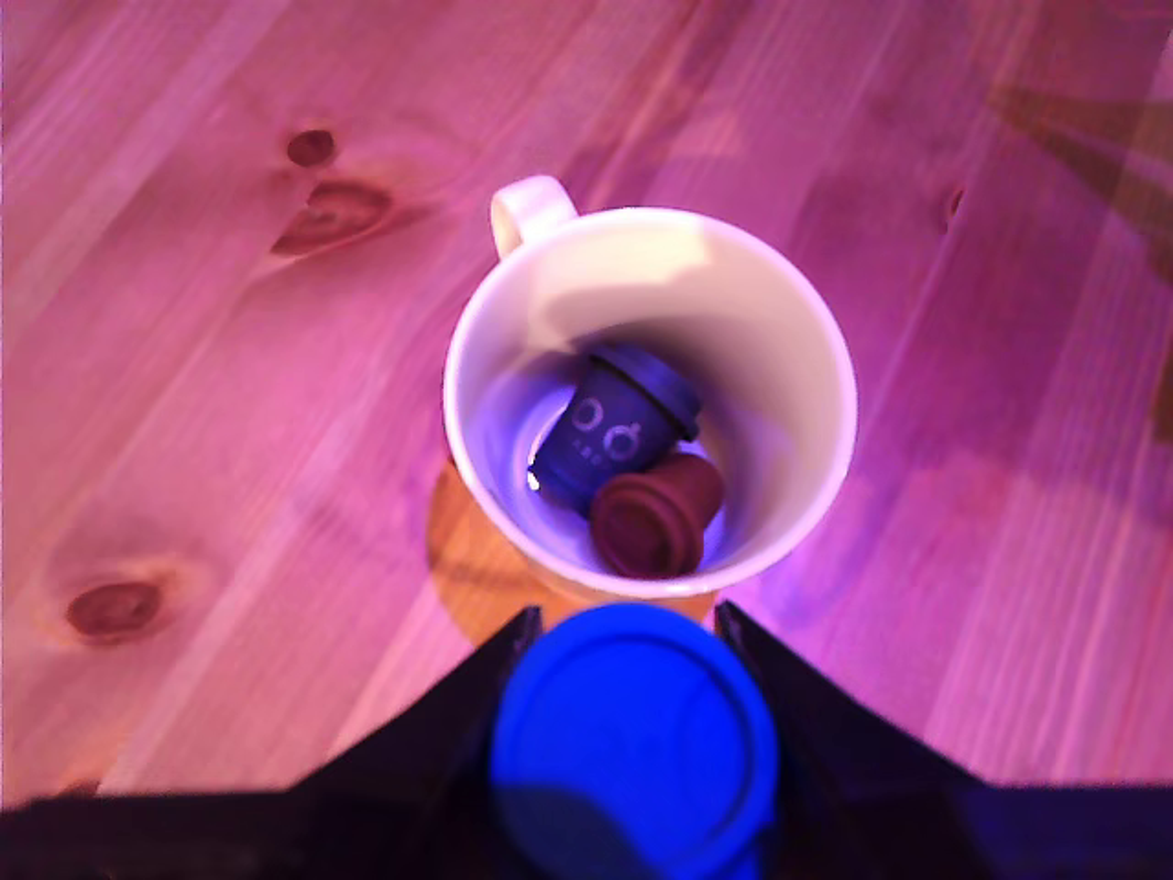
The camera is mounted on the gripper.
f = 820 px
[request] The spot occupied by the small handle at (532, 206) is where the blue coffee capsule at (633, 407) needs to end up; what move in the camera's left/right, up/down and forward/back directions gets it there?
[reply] Left 24 millimetres; up 45 millimetres; back 19 millimetres
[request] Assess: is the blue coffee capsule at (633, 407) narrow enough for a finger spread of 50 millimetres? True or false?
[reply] True
